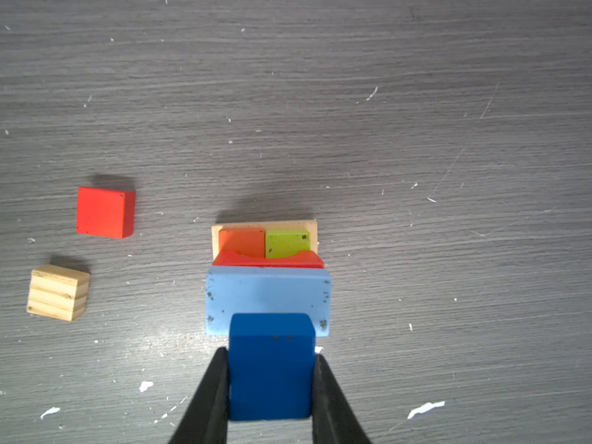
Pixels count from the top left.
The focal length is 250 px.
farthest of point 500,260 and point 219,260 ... point 500,260
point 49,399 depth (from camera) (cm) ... 19
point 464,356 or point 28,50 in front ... point 28,50
